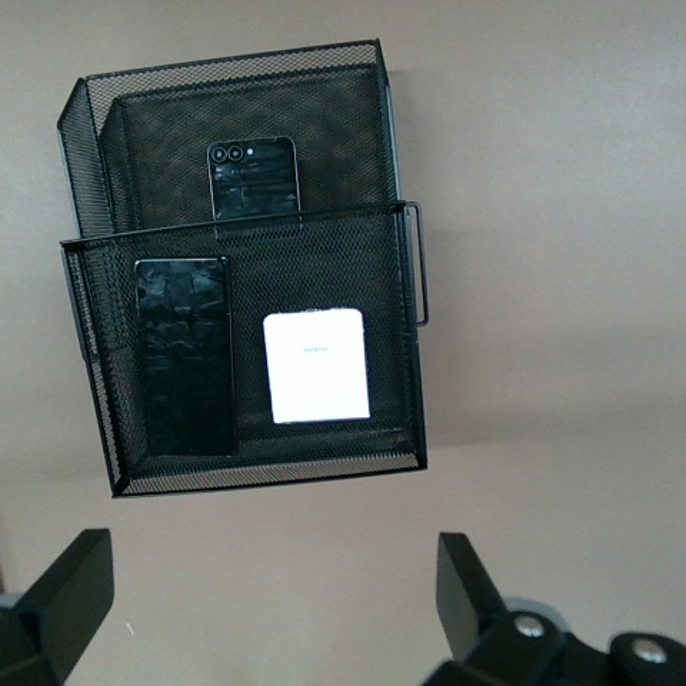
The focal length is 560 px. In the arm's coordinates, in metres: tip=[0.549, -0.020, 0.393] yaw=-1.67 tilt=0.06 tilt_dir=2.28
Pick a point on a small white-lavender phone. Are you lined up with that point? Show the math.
Small white-lavender phone: pixel (316, 366)
Spot straight below the gripper: (313, 371)
Offset right in the image ~ 0.003 m
Offset up in the image ~ 0.003 m
Image right, in the arm's axes = (cos(yaw), sin(yaw)) = (cos(-1.67), sin(-1.67)) = (-0.099, -0.995)
Image up, in the arm's axes = (-sin(yaw), cos(yaw)) = (0.995, -0.099)
Move = offset right * image right + offset up * image up = 0.003 * (-0.099, -0.995) + 0.003 * (0.995, -0.099) = (0.003, -0.003) m
Target = tip + move = (0.549, -0.020) + (0.003, -0.003) = (0.552, -0.023) m
Distance to move = sqrt(0.003**2 + (-0.003)**2) = 0.004 m
Lined up (within 0.02 m)? 0.004 < 0.02, so yes
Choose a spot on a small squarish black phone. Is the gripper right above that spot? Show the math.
Small squarish black phone: pixel (253, 177)
Spot straight below the gripper: (313, 371)
Offset right in the image ~ -0.048 m
Offset up in the image ~ 0.148 m
Image right, in the arm's axes = (cos(yaw), sin(yaw)) = (cos(-1.67), sin(-1.67)) = (-0.099, -0.995)
Image up, in the arm's axes = (-sin(yaw), cos(yaw)) = (0.995, -0.099)
Move = offset right * image right + offset up * image up = -0.048 * (-0.099, -0.995) + 0.148 * (0.995, -0.099) = (0.152, 0.033) m
Target = tip + move = (0.549, -0.020) + (0.152, 0.033) = (0.701, 0.013) m
Distance to move = sqrt(0.152**2 + 0.033**2) = 0.156 m
Lined up (within 0.02 m)? 0.156 >= 0.02, so no
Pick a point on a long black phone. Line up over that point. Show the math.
Long black phone: pixel (186, 356)
Spot straight below the gripper: (313, 371)
Offset right in the image ~ -0.096 m
Offset up in the image ~ 0.009 m
Image right, in the arm's axes = (cos(yaw), sin(yaw)) = (cos(-1.67), sin(-1.67)) = (-0.099, -0.995)
Image up, in the arm's axes = (-sin(yaw), cos(yaw)) = (0.995, -0.099)
Move = offset right * image right + offset up * image up = -0.096 * (-0.099, -0.995) + 0.009 * (0.995, -0.099) = (0.018, 0.095) m
Target = tip + move = (0.549, -0.020) + (0.018, 0.095) = (0.567, 0.075) m
Distance to move = sqrt(0.018**2 + 0.095**2) = 0.097 m
Lined up before the move (within 0.02 m)? 0.097 >= 0.02, so no
